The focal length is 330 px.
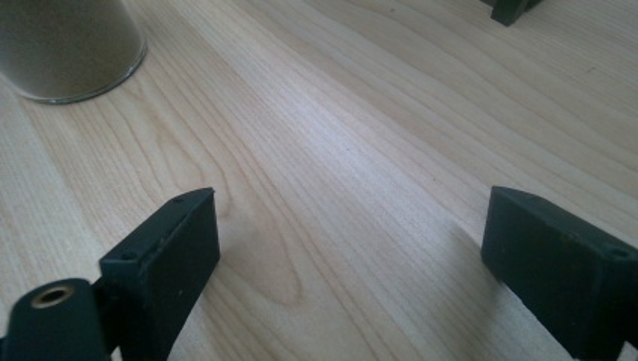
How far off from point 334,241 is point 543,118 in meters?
0.094

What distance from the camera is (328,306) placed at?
90mm

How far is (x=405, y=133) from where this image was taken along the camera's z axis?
12.0cm

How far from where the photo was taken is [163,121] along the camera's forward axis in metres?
0.122

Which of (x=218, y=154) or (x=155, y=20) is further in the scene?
(x=155, y=20)

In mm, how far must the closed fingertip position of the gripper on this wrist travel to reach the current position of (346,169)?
10

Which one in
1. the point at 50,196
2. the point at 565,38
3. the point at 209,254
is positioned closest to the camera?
the point at 209,254

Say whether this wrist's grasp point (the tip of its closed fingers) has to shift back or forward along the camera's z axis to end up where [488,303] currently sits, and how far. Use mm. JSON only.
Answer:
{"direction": "back", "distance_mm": 22}

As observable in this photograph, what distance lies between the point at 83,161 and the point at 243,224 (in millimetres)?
63

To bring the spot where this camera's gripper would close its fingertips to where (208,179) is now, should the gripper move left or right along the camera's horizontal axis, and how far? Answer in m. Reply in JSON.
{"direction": "left", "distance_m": 0.046}

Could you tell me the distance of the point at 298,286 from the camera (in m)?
0.093

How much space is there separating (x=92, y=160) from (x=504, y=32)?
177 millimetres

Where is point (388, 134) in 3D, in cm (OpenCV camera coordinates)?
(2.6, -1.7, 11.9)

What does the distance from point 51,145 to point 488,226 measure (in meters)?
0.145

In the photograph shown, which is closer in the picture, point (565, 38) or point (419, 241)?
point (419, 241)

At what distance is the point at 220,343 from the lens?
85 mm

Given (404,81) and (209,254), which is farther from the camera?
(404,81)

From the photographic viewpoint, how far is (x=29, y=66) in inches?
4.35

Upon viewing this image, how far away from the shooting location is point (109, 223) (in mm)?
102

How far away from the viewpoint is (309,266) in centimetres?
9.6

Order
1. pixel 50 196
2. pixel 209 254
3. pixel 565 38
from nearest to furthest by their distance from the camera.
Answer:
pixel 209 254, pixel 50 196, pixel 565 38

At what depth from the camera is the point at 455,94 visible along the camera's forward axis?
0.423 feet

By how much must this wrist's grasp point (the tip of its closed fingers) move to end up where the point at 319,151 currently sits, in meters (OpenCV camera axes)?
(-0.008, -0.017, 0.003)

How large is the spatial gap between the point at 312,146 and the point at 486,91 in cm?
7.4

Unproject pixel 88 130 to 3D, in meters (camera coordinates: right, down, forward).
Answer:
(-0.085, -0.019, 0.120)

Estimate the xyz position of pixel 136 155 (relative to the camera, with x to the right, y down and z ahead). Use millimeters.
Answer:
(-64, -9, 115)
